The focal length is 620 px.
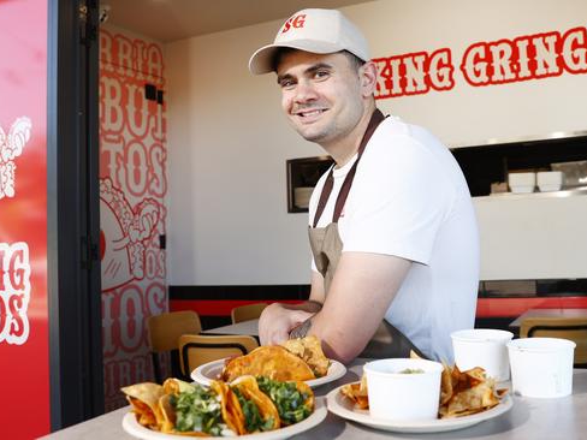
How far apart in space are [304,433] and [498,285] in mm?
4294

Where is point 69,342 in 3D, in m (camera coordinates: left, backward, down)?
(0.96, -2.69, 0.52)

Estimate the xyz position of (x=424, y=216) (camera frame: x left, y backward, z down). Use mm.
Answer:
(-299, -1423, -7)

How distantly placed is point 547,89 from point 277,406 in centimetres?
456

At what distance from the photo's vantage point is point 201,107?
6.17 meters

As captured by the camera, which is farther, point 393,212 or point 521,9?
point 521,9

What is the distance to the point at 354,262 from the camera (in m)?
1.40

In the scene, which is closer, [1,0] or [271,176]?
[1,0]

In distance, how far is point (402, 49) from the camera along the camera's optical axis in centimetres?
529

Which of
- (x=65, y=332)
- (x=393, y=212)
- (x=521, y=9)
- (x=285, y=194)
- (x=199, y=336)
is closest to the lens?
(x=393, y=212)

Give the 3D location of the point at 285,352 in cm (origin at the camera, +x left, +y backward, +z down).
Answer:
(1, -113, 24)

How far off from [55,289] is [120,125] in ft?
11.0

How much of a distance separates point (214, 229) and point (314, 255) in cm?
430

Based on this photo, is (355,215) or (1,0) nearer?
(355,215)

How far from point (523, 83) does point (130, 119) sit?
11.4ft

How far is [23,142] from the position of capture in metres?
2.81

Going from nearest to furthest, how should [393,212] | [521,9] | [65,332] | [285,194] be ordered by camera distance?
[393,212]
[65,332]
[521,9]
[285,194]

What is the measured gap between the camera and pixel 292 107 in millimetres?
1741

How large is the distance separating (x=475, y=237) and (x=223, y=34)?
16.4ft

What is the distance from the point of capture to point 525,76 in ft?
15.9

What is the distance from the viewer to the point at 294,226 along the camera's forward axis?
18.7 ft

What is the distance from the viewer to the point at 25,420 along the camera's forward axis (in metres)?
2.75

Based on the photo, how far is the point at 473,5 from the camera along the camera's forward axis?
4.99m
